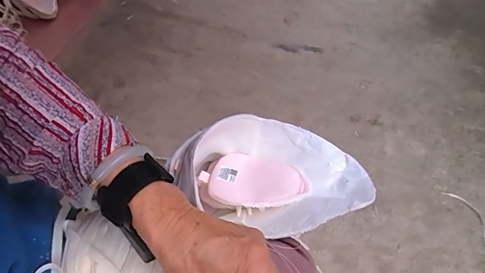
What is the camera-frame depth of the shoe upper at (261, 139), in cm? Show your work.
Edge pixels: (192, 135), (363, 207)
Real span across the line of sight ~ 22.6 cm
Span in pixels = sqrt((363 - 192)**2 + (207 - 135)**2) = 186 px
Focal length ~ 340 px
Depth = focal length * real span / span in pixels = 340 * 22.6 / 186 = 41.3 cm
